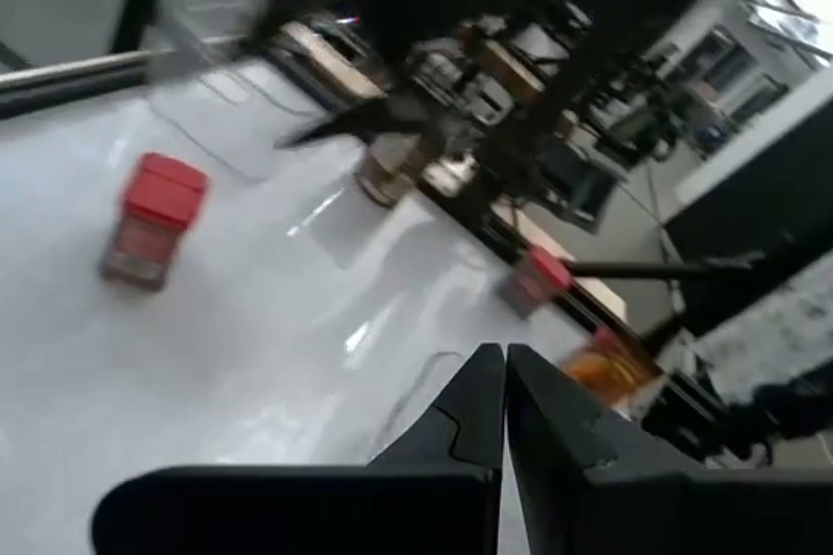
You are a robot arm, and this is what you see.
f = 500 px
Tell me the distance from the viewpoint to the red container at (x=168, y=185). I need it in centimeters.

35.4 cm

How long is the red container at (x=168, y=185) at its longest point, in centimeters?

9.7 cm

